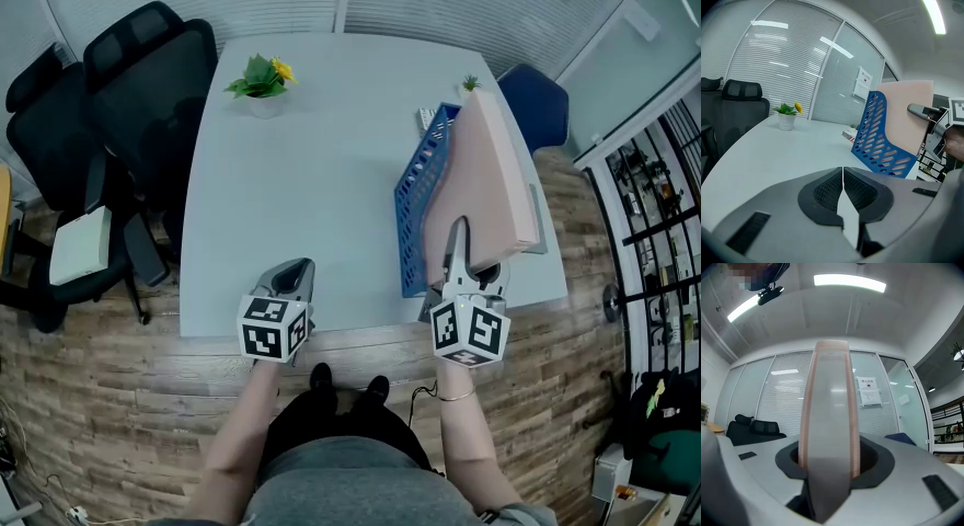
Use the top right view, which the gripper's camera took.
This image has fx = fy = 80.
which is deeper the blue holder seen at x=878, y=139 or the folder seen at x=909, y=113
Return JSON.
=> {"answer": "blue holder"}
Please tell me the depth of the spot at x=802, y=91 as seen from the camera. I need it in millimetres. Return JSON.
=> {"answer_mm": 766}
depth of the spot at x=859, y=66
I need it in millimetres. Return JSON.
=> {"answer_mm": 903}
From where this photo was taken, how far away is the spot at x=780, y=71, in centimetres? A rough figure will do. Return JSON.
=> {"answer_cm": 58}
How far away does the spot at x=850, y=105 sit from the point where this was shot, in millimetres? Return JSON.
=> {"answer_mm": 1083}
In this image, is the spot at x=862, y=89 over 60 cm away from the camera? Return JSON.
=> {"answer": true}
